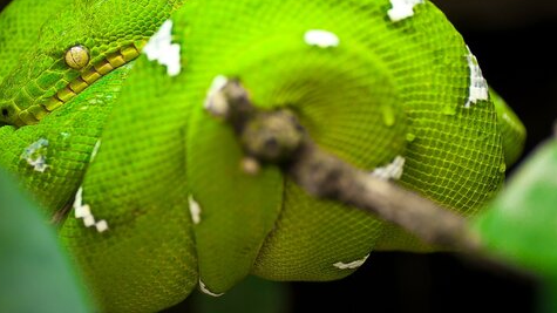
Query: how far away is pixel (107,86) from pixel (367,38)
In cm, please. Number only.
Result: 10
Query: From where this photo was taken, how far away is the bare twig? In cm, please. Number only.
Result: 35
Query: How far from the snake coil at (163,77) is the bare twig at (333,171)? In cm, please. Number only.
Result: 8
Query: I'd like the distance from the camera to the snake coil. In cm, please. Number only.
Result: 40
